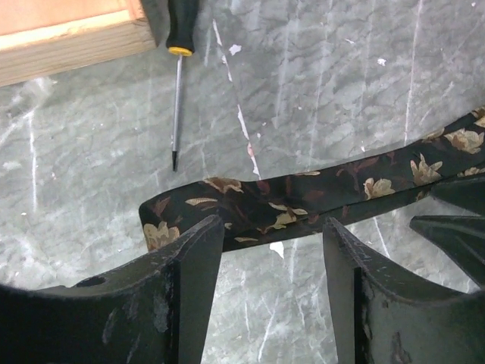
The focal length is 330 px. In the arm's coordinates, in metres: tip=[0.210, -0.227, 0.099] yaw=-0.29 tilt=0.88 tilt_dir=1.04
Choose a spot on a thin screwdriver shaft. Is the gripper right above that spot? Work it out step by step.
Thin screwdriver shaft: at (179, 62)
Where the gripper would land: (244, 204)
Offset right in the image ≈ -0.043 m
Offset up in the image ≈ 0.094 m
Image right, in the arm's axes = (cos(yaw), sin(yaw)) = (cos(-0.29), sin(-0.29)) = (0.958, -0.286)
Image up, in the arm's axes = (-sin(yaw), cos(yaw)) = (0.286, 0.958)
Move = offset right · image right + offset up · image up = -0.043 · (0.958, -0.286) + 0.094 · (0.286, 0.958) = (-0.014, 0.102) m
Target = tip + move = (0.210, -0.227) + (-0.014, 0.102) = (0.196, -0.125) m
Distance to move = √((-0.014)² + 0.102²) = 0.103 m
Lined up (within 0.02 m)? 0.103 ≥ 0.02, so no
